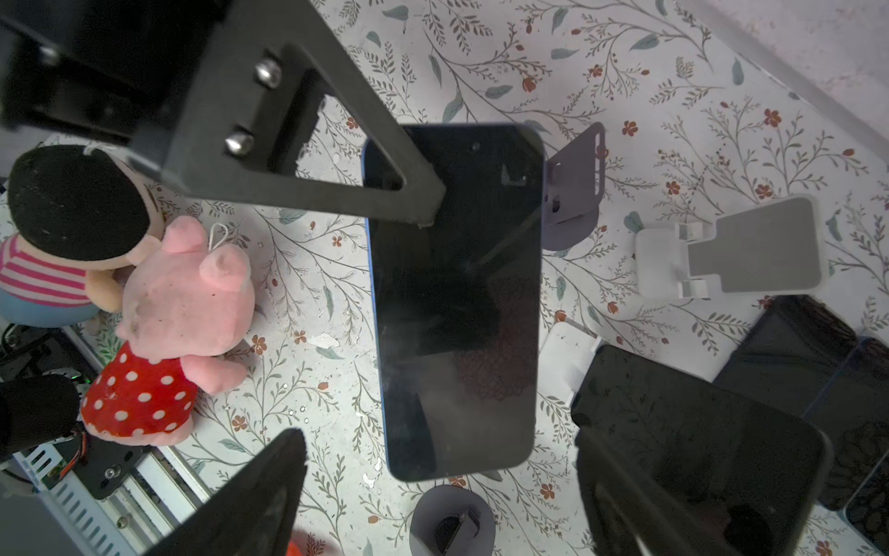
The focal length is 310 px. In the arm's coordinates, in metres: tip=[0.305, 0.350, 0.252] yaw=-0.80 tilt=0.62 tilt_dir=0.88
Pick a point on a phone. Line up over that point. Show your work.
Phone: at (455, 274)
Where the gripper would land: (446, 407)
Gap right in the image: about 0.006 m
Gap up in the image: about 0.053 m
Image right, in the arm's axes = (cos(yaw), sin(yaw)) = (cos(-0.80), sin(-0.80)) = (0.697, -0.717)
Image up, in the arm's axes = (-sin(yaw), cos(yaw)) = (0.717, 0.697)
Move = gap right * image right + gap up * image up = 0.006 * (0.697, -0.717) + 0.053 * (0.717, 0.697) = (0.042, 0.033) m
Goal = tip + move = (0.305, 0.350) + (0.042, 0.033) = (0.347, 0.383) m
Distance to move = sqrt(0.042^2 + 0.033^2) = 0.053 m
Lined up before moving (within 0.02 m)? 0.053 >= 0.02, so no
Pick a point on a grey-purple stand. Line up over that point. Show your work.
Grey-purple stand: at (575, 167)
Where the gripper would land: (446, 407)
Gap right in the image: about 0.098 m
Gap up in the image: about 0.146 m
Image right, in the arm's axes = (cos(yaw), sin(yaw)) = (cos(-0.80), sin(-0.80)) = (0.697, -0.717)
Image up, in the arm's axes = (-sin(yaw), cos(yaw)) = (0.717, 0.697)
Move = gap right * image right + gap up * image up = 0.098 * (0.697, -0.717) + 0.146 * (0.717, 0.697) = (0.173, 0.031) m
Goal = tip + move = (0.305, 0.350) + (0.173, 0.031) = (0.478, 0.381) m
Distance to move = sqrt(0.173^2 + 0.031^2) = 0.176 m
Lined up before moving (within 0.02 m)? 0.176 >= 0.02, so no
